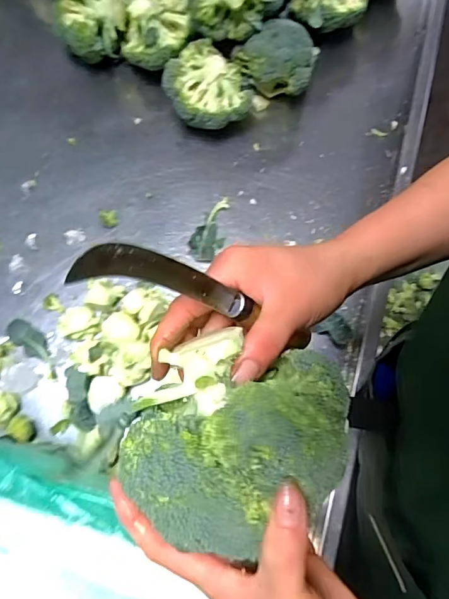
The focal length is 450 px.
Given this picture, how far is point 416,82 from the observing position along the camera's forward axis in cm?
71.8

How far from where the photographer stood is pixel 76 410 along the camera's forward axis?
0.587 metres

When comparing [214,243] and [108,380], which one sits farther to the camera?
[214,243]

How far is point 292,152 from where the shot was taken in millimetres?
717

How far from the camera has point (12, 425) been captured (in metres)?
0.576

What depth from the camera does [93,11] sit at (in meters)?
0.681

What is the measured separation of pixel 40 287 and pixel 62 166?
0.198m

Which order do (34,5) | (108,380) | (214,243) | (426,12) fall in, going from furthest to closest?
(34,5) → (426,12) → (214,243) → (108,380)

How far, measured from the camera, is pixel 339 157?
2.351 feet

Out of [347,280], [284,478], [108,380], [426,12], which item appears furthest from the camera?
[426,12]

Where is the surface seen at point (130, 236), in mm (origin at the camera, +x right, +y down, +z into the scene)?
(-140, -93, 670)

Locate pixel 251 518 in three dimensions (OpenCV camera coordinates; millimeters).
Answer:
(13, 107, 219)

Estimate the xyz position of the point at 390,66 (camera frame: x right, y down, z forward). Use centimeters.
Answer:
(28.6, -40.1, 77.5)

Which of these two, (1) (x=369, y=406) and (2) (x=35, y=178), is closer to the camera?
(1) (x=369, y=406)

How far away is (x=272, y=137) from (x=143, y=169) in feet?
0.698

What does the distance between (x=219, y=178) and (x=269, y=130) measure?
12.2 cm

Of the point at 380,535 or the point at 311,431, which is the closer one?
the point at 311,431

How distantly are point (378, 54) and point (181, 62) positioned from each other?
1.212 ft

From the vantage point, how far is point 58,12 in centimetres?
69.2

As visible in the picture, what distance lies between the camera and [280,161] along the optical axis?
28.03 inches

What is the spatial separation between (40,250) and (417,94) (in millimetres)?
627

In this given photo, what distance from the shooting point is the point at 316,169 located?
70.9 centimetres

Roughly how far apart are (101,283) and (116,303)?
0.110 ft
